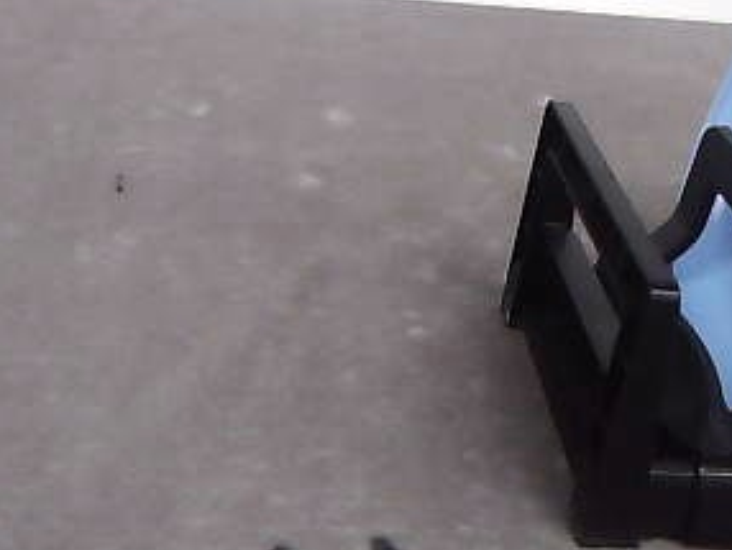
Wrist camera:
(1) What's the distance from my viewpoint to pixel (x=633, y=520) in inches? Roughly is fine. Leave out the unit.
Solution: 12
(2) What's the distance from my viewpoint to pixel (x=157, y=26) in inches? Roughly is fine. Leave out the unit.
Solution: 25
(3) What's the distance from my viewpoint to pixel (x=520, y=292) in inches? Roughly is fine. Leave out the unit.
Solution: 16
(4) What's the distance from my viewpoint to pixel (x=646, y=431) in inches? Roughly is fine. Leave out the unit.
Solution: 12
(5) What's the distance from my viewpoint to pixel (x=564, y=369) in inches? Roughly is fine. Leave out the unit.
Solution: 14
